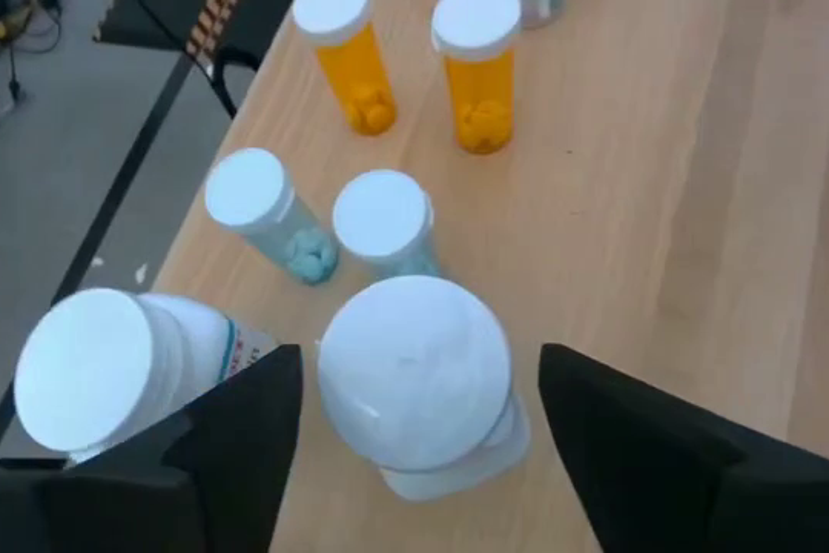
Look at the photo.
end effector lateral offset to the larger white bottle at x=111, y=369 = Left 70 millimetres.
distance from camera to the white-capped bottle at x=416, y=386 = 91 millimetres.
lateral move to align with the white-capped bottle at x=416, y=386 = Left 2 millimetres.
